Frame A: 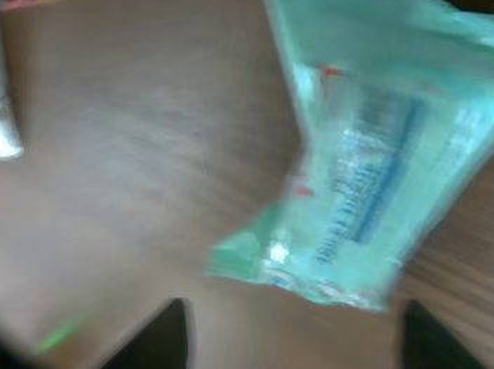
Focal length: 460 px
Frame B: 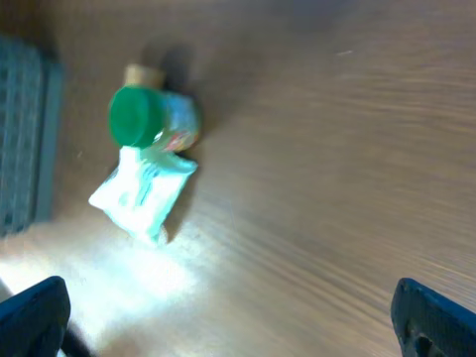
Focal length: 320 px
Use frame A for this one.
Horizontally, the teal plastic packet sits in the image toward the right.
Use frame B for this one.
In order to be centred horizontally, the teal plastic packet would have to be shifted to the right.
